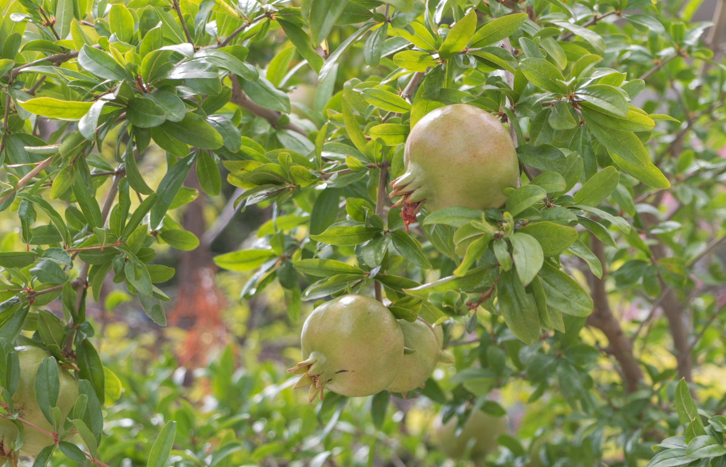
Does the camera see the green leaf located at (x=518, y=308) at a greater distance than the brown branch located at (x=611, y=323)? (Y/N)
N
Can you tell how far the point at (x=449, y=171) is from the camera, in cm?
45.2cm
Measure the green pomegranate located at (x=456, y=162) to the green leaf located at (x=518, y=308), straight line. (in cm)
10.2cm
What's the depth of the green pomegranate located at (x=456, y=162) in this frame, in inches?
17.7in
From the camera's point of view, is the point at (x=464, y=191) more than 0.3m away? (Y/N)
Y
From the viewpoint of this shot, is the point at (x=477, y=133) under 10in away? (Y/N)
N
